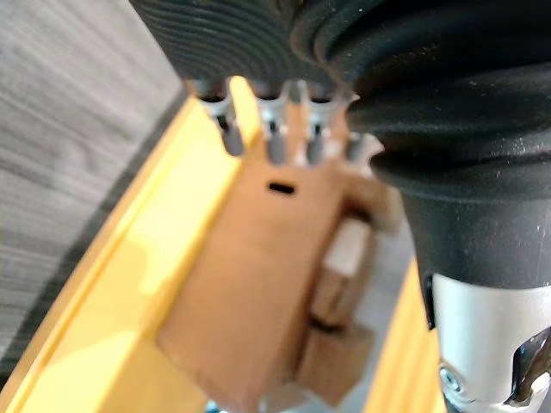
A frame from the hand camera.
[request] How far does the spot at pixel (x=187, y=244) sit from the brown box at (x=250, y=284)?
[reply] 7.3 inches.
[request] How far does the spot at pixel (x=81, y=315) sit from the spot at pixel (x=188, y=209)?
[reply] 10.2 inches.
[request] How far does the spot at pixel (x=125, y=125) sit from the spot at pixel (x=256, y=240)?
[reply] 16.7 inches.
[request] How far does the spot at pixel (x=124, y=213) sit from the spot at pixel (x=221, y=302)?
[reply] 9.8 inches.
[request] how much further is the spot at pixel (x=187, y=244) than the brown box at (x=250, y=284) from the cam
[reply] 3.3 inches.
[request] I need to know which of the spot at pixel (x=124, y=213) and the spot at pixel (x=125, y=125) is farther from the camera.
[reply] The spot at pixel (x=125, y=125).
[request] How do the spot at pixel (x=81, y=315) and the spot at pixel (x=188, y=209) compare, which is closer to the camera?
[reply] The spot at pixel (x=81, y=315).
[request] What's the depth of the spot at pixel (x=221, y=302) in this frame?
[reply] 20.3 inches.
